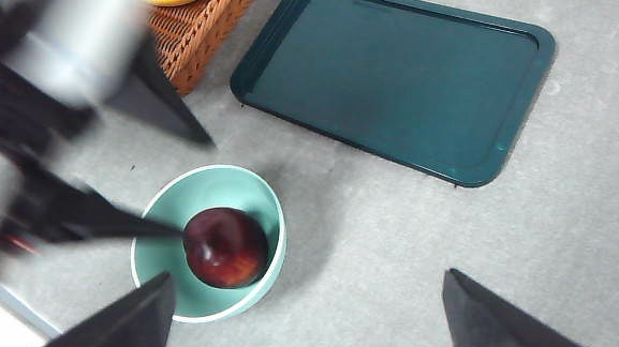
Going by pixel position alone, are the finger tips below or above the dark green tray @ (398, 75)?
below
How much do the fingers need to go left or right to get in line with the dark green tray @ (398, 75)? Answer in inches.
3.2 in right
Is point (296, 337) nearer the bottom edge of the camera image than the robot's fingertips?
yes
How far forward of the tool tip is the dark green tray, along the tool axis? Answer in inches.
13.2 in
